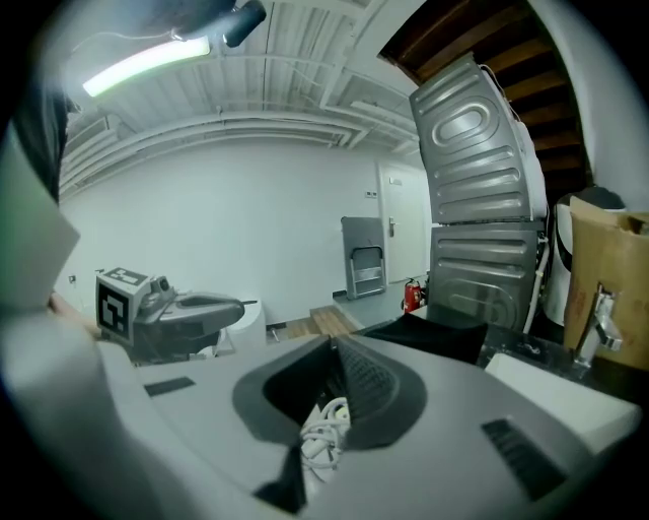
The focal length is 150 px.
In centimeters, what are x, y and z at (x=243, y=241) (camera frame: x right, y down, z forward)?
(-104.4, -20.7, 170.8)

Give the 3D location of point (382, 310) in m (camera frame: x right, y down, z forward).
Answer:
(0.627, 0.614, 1.693)

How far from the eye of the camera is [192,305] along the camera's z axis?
0.547 ft

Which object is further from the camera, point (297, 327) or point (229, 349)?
point (297, 327)

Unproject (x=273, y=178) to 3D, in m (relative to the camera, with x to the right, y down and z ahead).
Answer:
(-0.724, -1.028, 1.765)

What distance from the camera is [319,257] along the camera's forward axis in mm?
2062

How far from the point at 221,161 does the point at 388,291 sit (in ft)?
9.74

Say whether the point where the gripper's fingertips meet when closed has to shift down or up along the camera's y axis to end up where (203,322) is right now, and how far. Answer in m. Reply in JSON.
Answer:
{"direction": "down", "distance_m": 0.020}

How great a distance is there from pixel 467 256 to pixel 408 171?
2727 millimetres

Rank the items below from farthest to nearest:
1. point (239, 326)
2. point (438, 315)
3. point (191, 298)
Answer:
point (239, 326) > point (438, 315) > point (191, 298)

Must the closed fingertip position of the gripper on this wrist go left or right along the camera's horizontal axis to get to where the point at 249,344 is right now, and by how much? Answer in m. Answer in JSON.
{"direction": "left", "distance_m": 0.759}

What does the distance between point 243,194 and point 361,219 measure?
1565 millimetres

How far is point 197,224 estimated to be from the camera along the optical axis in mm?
1489

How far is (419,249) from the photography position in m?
2.75

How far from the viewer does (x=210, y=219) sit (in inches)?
60.81

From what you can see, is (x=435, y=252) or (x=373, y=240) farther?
(x=373, y=240)

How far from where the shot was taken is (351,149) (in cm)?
209.8

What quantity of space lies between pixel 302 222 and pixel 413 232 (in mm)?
2055

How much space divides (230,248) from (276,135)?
1.54 m

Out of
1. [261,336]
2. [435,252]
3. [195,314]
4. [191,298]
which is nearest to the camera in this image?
[195,314]

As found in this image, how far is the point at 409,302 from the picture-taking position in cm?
115.1

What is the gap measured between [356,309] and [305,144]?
7.649 feet

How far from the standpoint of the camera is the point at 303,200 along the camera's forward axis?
1.93 metres

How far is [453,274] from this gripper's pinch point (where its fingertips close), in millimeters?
820

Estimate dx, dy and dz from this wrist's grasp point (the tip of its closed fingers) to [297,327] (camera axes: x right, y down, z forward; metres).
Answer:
(-0.400, 0.831, 1.717)

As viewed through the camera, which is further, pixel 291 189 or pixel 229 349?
pixel 291 189

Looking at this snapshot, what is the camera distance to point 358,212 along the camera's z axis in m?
2.22
